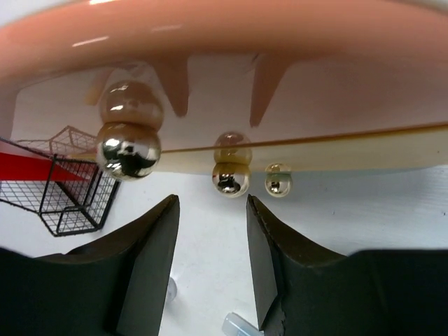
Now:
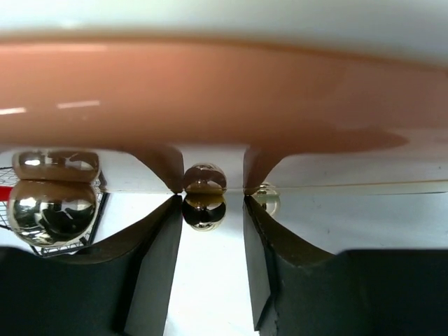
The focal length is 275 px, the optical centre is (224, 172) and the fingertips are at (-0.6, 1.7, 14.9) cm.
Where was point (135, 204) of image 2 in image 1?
[147, 189]
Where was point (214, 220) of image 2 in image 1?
[240, 187]
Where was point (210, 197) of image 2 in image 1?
[237, 165]
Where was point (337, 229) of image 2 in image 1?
[342, 211]
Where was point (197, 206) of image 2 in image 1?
[225, 174]
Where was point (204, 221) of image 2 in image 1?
[231, 187]
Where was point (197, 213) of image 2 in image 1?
[224, 179]
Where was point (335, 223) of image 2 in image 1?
[340, 206]
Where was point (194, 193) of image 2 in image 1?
[223, 162]
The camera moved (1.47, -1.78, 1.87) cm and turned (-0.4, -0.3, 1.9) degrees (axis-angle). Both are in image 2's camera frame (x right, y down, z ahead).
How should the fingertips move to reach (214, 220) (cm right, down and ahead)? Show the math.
Match in image 1: (240, 187)
Lens distortion: small
Corrected for the turn = (240, 187) rotated by (0.4, 0.3, -1.9) degrees = (242, 185)
Shift in y = 185 - 220 = -35 px
Pixels from centre = 185 - 172 = 13 px
Depth = (focal length * move down - pixels from centre * move ahead) / shift = (275 * (-1.78) - 13 * 1.87) / (-35) = (-489.5 - 24.31) / (-35) = -513.81 / (-35) = 14.7 cm
Right of the camera = (x - centre x) * depth / focal length = (214 - 224) * 14.7 / 275 = -0.5 cm
Down from the camera = (y - centre y) * depth / focal length = (220 - 172) * 14.7 / 275 = 2.6 cm
From the fingertips = (right, down, depth) - fingertips = (-0.5, 2.6, 14.7) - (-0.6, 1.7, 14.9) = (0.1, 0.9, -0.2) cm
Between the fingers? yes
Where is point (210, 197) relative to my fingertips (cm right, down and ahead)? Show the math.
Match in image 1: (237, 165)
Lens distortion: small
Corrected for the turn = (237, 165) rotated by (0.4, 0.3, -1.9) degrees = (238, 163)
Shift in y = 163 - 197 = -34 px
Pixels from centre = 163 - 172 = -9 px
Depth = (focal length * move down - pixels from centre * move ahead) / shift = (275 * (-1.78) - (-9) * 1.87) / (-34) = (-489.5 - (-16.83)) / (-34) = -472.67 / (-34) = 13.9 cm
Right of the camera = (x - centre x) * depth / focal length = (210 - 224) * 13.9 / 275 = -0.7 cm
Down from the camera = (y - centre y) * depth / focal length = (197 - 172) * 13.9 / 275 = 1.3 cm
From the fingertips = (right, down, depth) - fingertips = (-0.7, 1.3, 13.9) - (-0.6, 1.7, 14.9) = (-0.1, -0.4, -1.0) cm
Between the fingers? maybe
